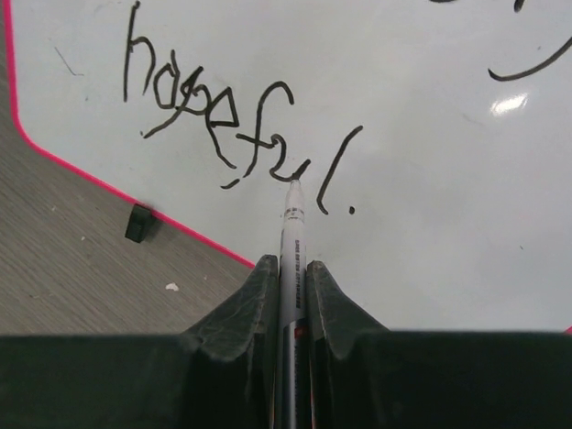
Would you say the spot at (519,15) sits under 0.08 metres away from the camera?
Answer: Nope
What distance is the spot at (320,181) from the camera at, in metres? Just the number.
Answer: 0.249
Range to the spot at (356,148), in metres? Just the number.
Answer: 0.230
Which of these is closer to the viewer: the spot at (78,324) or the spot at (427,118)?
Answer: spot at (427,118)
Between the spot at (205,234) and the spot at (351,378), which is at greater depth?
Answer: spot at (205,234)
